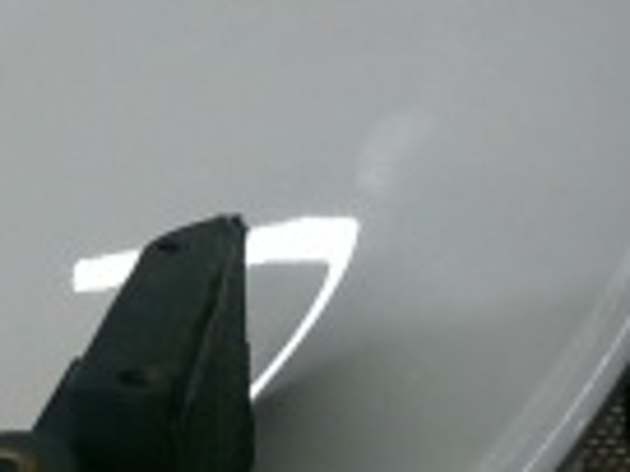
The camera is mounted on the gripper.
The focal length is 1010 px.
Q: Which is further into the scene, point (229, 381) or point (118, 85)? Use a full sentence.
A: Out of point (229, 381) and point (118, 85), the one further from the camera is point (118, 85).
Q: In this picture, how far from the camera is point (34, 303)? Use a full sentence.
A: The camera sees point (34, 303) at a depth of 126 millimeters.
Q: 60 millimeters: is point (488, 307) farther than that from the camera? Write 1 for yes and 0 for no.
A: 1
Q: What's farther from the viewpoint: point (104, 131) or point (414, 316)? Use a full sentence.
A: Seen from the camera, of point (104, 131) and point (414, 316) the further one is point (104, 131).
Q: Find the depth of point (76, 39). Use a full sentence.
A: The camera is separated from point (76, 39) by 152 millimeters.
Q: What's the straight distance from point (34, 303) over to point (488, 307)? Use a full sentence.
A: Going straight from point (34, 303) to point (488, 307) covers 62 millimeters.
